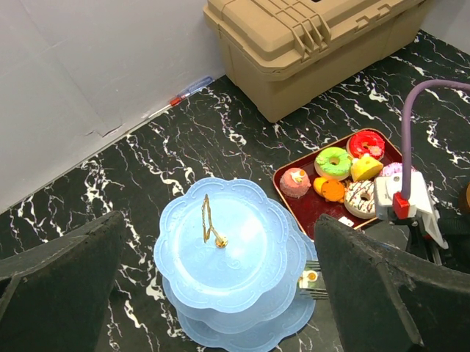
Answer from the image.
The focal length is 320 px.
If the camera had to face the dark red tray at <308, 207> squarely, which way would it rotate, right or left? right
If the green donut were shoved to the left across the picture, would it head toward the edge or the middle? the middle
